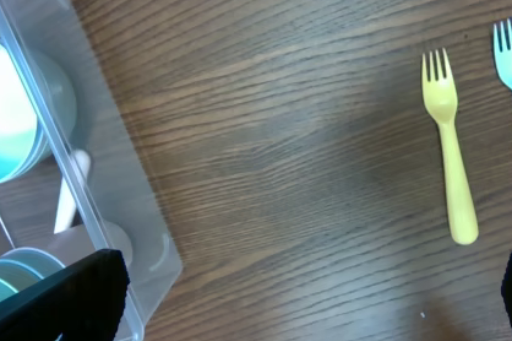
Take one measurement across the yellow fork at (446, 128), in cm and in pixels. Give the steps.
Physical size ≈ 15.7 cm
Edges: (431, 52), (469, 242)
Size in the image = sqrt((469 - 431)^2 + (242 - 52)^2) = 194 px
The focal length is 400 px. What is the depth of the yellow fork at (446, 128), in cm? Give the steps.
Distance from the camera = focal length * physical size / size in the image = 400 * 15.7 / 194 = 32.4 cm
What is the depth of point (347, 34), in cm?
31.9
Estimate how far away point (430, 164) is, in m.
0.327
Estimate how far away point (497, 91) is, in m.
0.312
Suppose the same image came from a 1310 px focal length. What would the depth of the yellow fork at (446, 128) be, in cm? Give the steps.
Distance from the camera = focal length * physical size / size in the image = 1310 * 15.7 / 194 = 106.0 cm
